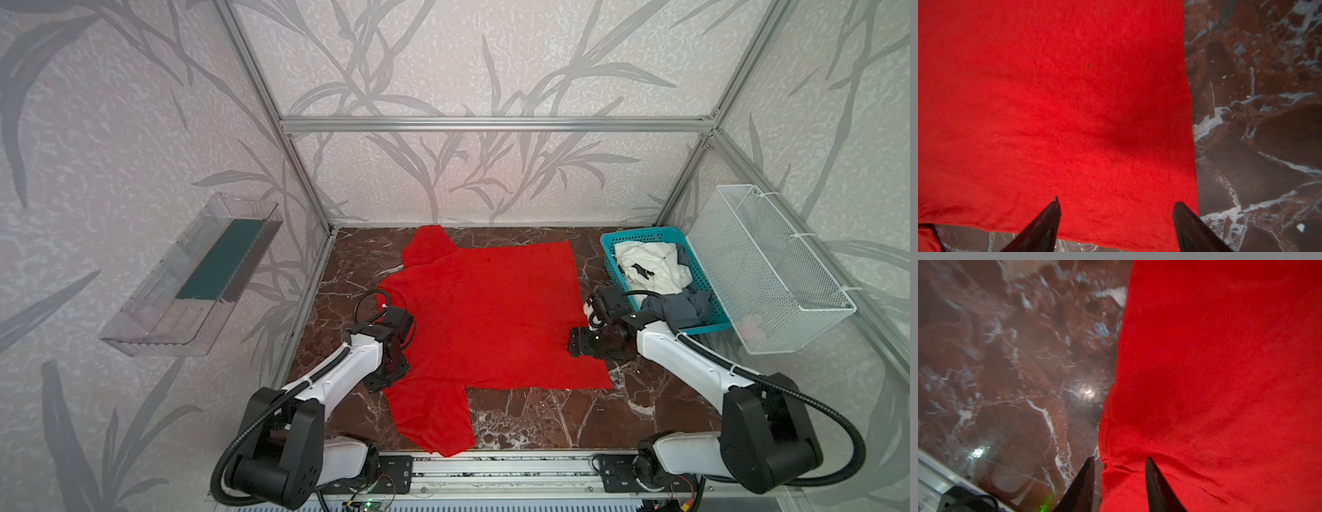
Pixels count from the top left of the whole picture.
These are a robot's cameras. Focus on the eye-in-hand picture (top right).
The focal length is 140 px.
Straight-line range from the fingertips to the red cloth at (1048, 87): 12 cm.
